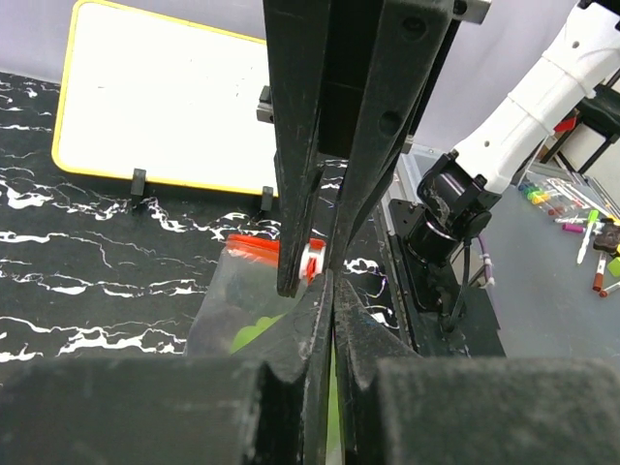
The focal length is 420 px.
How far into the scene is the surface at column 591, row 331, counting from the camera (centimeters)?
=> 55.8
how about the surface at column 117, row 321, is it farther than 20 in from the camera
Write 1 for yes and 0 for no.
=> 0
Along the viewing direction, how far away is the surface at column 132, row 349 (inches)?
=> 14.9
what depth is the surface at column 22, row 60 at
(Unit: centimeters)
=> 63.2
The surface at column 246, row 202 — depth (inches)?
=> 21.6
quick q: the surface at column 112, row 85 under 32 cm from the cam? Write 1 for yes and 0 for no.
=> 0
